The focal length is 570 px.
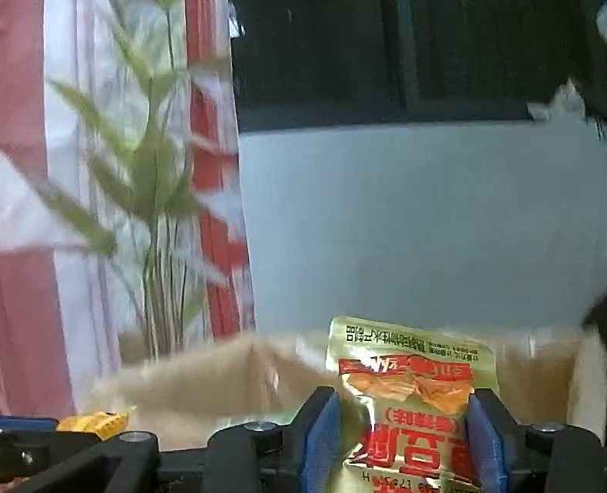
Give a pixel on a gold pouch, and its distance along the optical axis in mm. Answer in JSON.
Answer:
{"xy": [417, 431], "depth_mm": 128}

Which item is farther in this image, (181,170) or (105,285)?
(181,170)

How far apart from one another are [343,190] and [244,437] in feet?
4.13

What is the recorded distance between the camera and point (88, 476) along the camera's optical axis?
0.08 metres

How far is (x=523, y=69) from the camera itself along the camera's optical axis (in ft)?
5.26

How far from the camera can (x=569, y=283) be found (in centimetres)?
151.3

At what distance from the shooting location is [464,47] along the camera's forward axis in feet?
5.14

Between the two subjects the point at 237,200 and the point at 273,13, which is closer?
the point at 237,200

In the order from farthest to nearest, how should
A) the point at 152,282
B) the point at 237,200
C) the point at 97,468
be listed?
the point at 237,200
the point at 152,282
the point at 97,468

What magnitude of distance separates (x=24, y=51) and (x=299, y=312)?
845mm

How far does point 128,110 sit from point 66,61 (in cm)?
12.6

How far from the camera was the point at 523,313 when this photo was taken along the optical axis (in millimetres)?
1475

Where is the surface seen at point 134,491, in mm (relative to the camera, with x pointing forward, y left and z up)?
(76, 26, -35)

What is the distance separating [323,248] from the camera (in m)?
1.32

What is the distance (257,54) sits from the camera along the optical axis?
1.43 meters

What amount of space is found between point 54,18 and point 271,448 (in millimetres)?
755

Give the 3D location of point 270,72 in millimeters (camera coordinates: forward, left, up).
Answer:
(1440, 95, 447)

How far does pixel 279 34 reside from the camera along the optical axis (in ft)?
4.74
